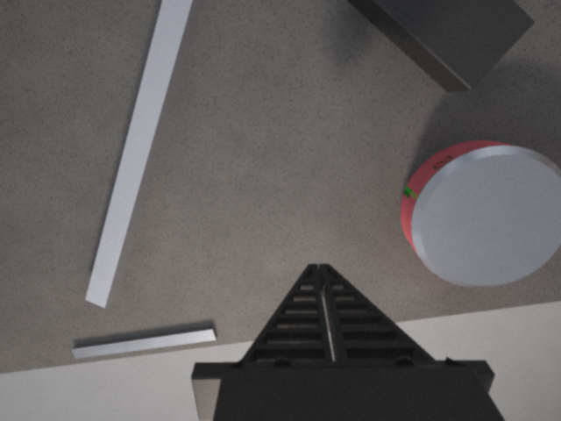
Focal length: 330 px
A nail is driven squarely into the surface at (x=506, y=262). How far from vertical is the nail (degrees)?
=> 0
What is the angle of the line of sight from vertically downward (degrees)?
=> 19
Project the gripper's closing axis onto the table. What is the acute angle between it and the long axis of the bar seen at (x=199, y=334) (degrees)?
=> 13
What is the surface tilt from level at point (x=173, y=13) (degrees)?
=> 0
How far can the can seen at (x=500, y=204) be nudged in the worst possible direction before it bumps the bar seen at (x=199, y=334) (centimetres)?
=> 16.2
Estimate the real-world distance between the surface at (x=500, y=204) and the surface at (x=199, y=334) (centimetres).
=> 22.7
